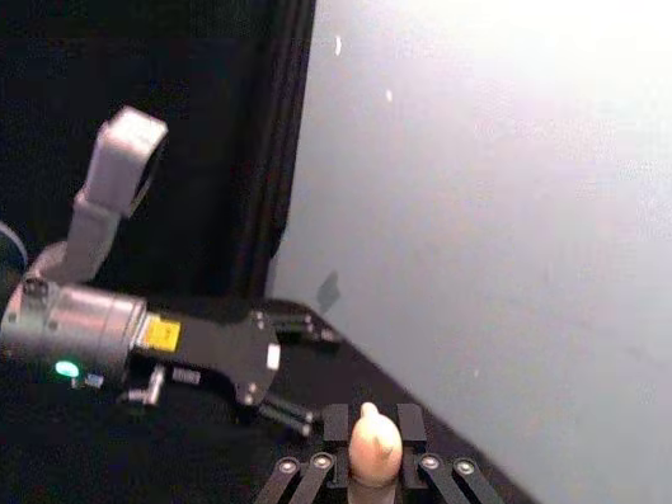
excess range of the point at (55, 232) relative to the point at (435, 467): 72 centimetres
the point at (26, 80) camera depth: 78 centimetres
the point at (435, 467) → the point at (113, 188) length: 20 centimetres
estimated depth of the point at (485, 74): 58 centimetres
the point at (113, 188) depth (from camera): 25 centimetres
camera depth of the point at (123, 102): 85 centimetres
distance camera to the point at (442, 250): 62 centimetres
